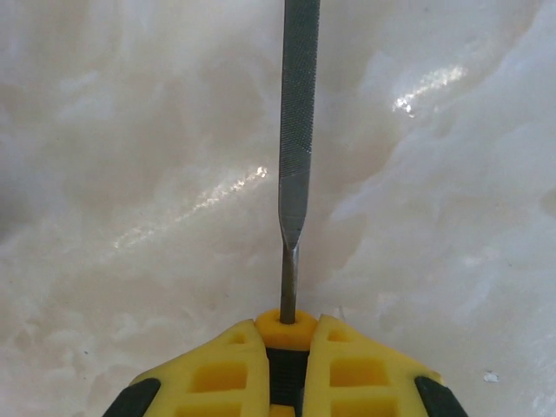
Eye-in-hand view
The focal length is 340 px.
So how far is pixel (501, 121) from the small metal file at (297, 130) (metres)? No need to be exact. 0.05 m
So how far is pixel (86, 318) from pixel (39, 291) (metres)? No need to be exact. 0.02 m
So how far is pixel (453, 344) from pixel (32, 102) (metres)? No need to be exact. 0.15 m
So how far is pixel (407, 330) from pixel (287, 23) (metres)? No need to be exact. 0.09 m
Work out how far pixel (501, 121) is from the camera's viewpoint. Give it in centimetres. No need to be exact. 8 cm
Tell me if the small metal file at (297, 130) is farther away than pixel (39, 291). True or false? false
